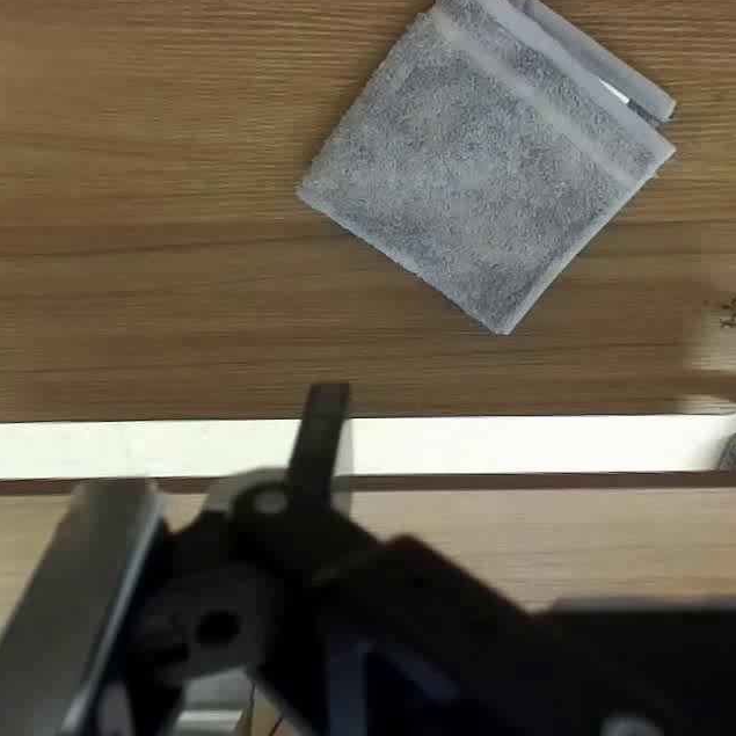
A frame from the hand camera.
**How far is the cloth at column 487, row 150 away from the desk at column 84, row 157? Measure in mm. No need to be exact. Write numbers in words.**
two hundred fifty-four millimetres

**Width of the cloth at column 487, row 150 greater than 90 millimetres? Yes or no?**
yes

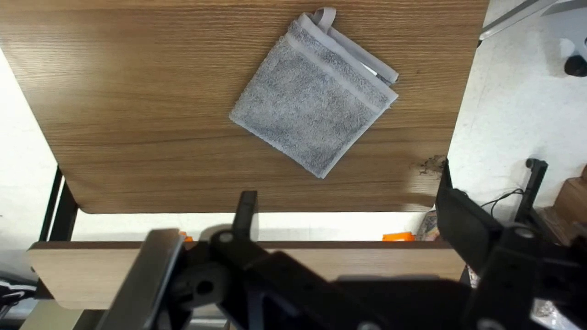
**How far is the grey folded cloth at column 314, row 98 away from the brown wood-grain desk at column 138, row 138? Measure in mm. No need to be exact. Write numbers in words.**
two hundred eighty-two millimetres

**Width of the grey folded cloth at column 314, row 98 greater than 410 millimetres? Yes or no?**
no

